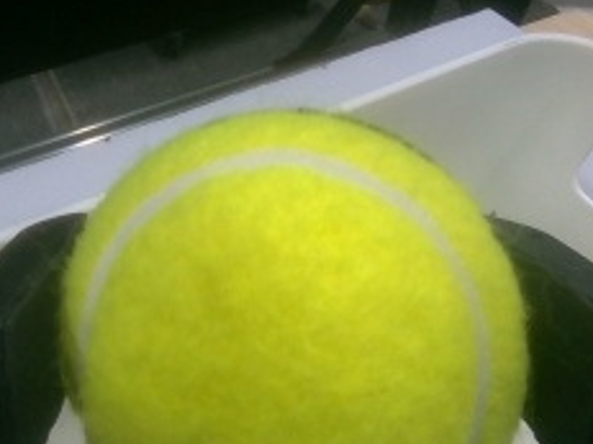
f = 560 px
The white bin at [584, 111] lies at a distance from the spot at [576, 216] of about 3.4cm.
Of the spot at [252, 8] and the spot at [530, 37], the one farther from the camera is the spot at [252, 8].
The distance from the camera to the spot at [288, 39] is 143.9cm.
